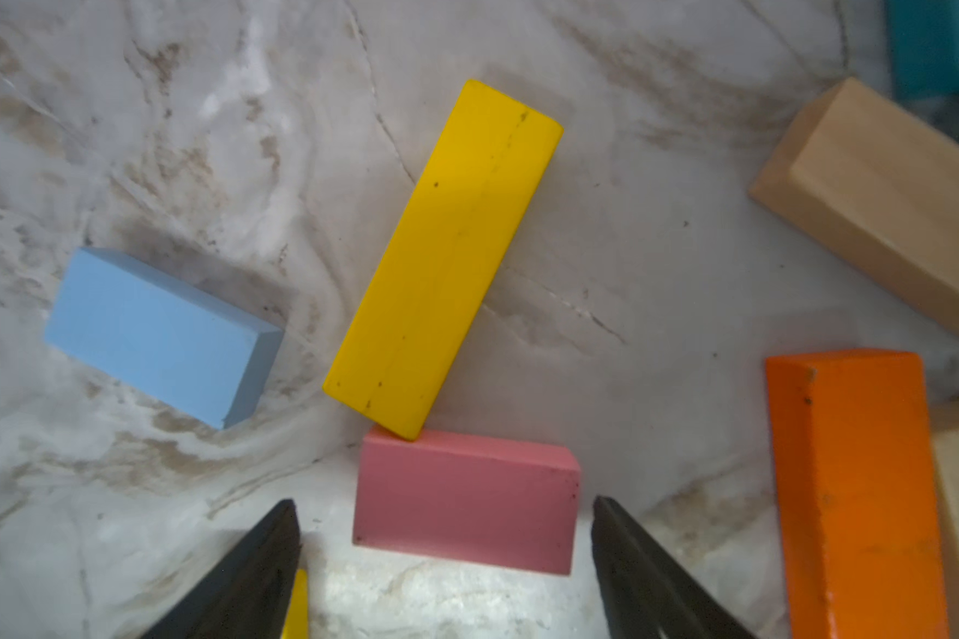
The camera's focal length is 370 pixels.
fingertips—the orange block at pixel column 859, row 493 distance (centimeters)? Around 10.5 cm, I'd say.
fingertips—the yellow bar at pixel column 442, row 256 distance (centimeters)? Around 6.4 cm, I'd say.
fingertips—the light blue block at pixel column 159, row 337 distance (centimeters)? Around 9.3 cm, I'd say.
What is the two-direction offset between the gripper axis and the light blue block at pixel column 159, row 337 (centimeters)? Move the gripper 8.2 cm left and 3.5 cm up.
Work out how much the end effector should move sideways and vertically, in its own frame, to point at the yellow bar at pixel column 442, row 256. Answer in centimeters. To line the gripper up with the yellow bar at pixel column 442, row 256 in its own frame, it should move 0.2 cm left and 5.5 cm up.
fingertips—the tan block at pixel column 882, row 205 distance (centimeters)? Around 13.3 cm, I'd say.
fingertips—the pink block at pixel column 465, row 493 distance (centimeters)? Around 0.7 cm, I'd say.
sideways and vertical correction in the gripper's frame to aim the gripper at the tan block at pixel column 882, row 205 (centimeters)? The in-plane displacement from the gripper axis to the tan block at pixel column 882, row 205 amounts to 10.9 cm right and 6.8 cm up.
